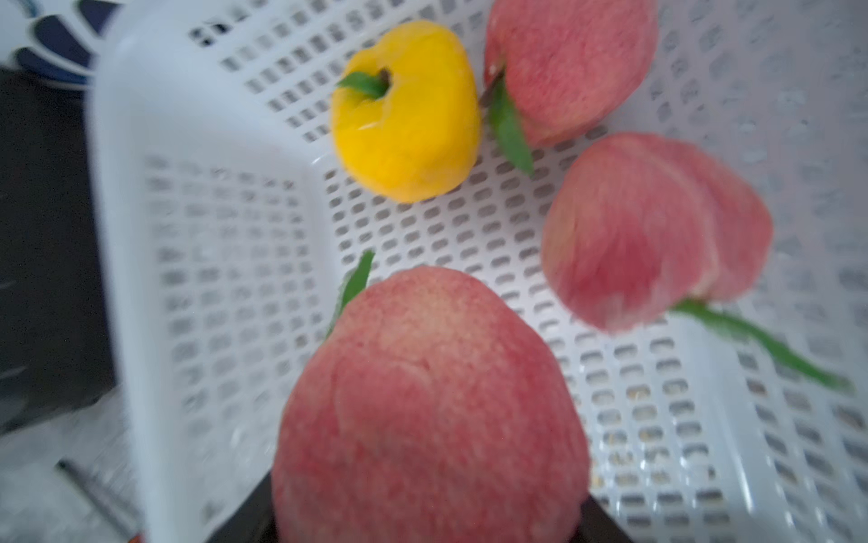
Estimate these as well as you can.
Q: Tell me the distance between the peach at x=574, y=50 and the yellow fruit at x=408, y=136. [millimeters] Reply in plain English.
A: Measured in 3D, the distance from the peach at x=574, y=50 to the yellow fruit at x=408, y=136 is 71 mm.
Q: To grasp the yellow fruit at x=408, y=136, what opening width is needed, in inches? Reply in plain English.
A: The physical width of the yellow fruit at x=408, y=136 comes out to 2.8 in.
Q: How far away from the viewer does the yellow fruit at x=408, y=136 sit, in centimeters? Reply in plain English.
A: The camera is separated from the yellow fruit at x=408, y=136 by 13.6 cm.
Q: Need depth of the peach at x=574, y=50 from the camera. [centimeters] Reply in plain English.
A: The peach at x=574, y=50 appears at a camera distance of 11.6 cm.
